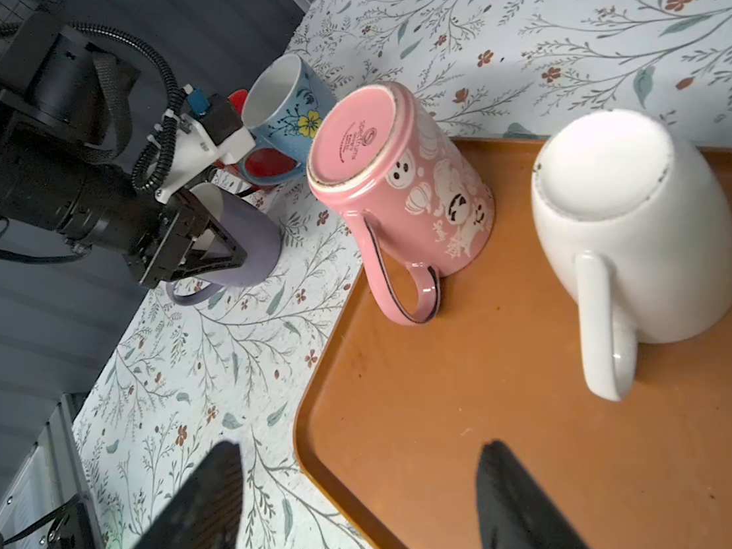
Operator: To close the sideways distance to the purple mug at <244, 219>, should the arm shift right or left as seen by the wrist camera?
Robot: left
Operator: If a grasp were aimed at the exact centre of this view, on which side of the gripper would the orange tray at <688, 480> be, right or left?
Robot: right
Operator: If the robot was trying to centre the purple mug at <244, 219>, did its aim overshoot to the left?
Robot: no
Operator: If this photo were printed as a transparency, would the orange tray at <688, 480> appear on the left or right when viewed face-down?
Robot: left
